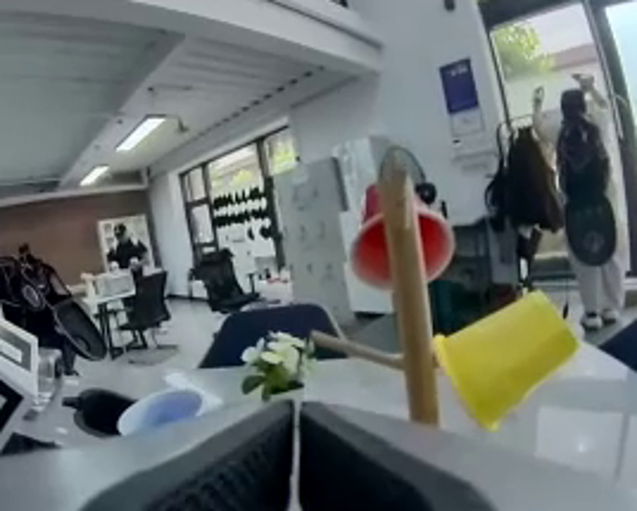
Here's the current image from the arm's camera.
Please tell me the depth of the spot at pixel 191,177 as seen from the camera.
(1) 3.5 meters
(2) 6.9 meters
(3) 9.7 meters
(4) 4.9 meters

(4)

Please tell me the depth of the spot at pixel 279,376 as seen from the camera.
(1) 0.5 meters
(2) 0.3 meters

(1)

Please tell me the depth of the mug tree seen at 407,305 as seen from the camera.
(1) 0.4 meters
(2) 0.2 meters

(2)

Please tell me the depth of the spot at pixel 545,79 as seen from the camera.
(1) 2.6 meters
(2) 11.5 meters
(3) 5.4 meters
(4) 24.3 meters

(1)

Please tell me the depth of the spot at pixel 609,331 as seen from the camera.
(1) 3.0 meters
(2) 2.0 meters

(2)

